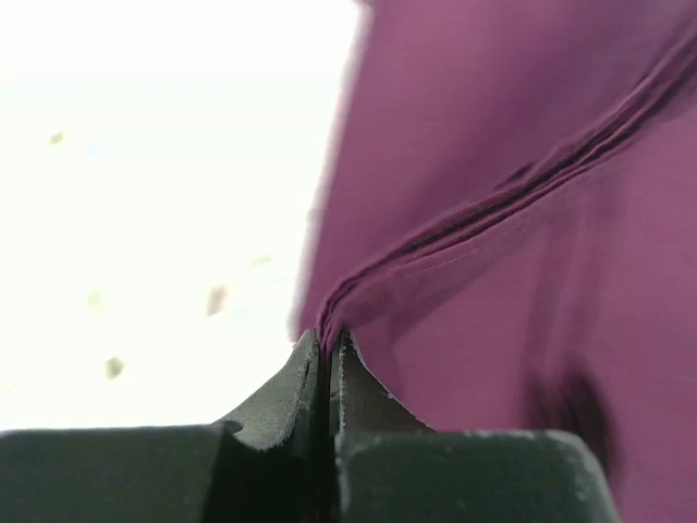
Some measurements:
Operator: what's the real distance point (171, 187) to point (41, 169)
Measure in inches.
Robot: Estimated: 3.1 in.
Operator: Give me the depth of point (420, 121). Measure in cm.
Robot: Close to 22.7 cm.
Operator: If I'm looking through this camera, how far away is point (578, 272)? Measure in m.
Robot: Close to 0.238 m.
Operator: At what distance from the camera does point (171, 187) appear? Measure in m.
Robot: 0.245 m or so.
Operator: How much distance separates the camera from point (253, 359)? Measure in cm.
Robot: 25.8 cm or so.
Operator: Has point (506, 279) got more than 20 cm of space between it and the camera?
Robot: Yes
